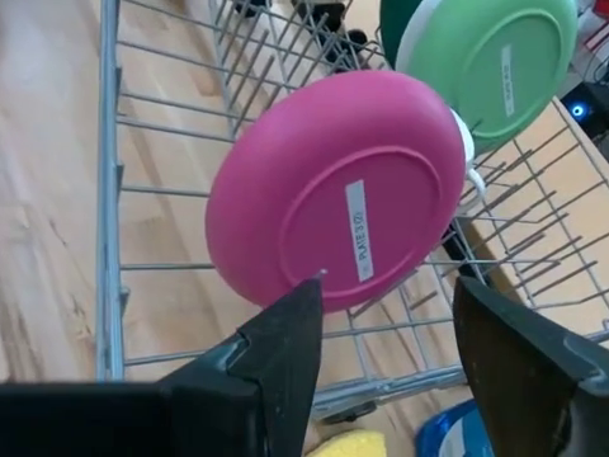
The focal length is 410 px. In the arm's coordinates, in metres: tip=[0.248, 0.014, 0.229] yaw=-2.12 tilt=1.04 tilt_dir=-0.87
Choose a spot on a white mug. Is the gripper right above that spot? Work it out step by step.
White mug: at (480, 182)
Going straight down, the gripper lands at: (207, 429)
Error right in the image: about 0.222 m
Error up in the image: about 0.247 m
Image right, in the arm's axes = (cos(yaw), sin(yaw)) = (cos(-2.12), sin(-2.12)) = (-0.522, -0.853)
Image up, in the arm's axes = (-sin(yaw), cos(yaw)) = (0.853, -0.522)
Move = error right * image right + error up * image up = 0.222 * (-0.522, -0.853) + 0.247 * (0.853, -0.522) = (0.095, -0.318) m
New position = tip + move = (0.248, 0.014) + (0.095, -0.318) = (0.343, -0.304) m
Length of the move = sqrt(0.095^2 + (-0.318)^2) = 0.332 m
Lined up (within 0.02 m)? 0.332 >= 0.02, so no
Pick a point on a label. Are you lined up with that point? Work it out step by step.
Label: at (509, 48)
Going straight down, the gripper lands at: (207, 429)
Error right in the image: about 0.222 m
Error up in the image: about 0.381 m
Image right, in the arm's axes = (cos(yaw), sin(yaw)) = (cos(-2.12), sin(-2.12)) = (-0.522, -0.853)
Image up, in the arm's axes = (-sin(yaw), cos(yaw)) = (0.853, -0.522)
Move = error right * image right + error up * image up = 0.222 * (-0.522, -0.853) + 0.381 * (0.853, -0.522) = (0.209, -0.388) m
New position = tip + move = (0.248, 0.014) + (0.209, -0.388) = (0.457, -0.374) m
Length of the move = sqrt(0.209^2 + (-0.388)^2) = 0.441 m
Lined up (within 0.02 m)? 0.441 >= 0.02, so no
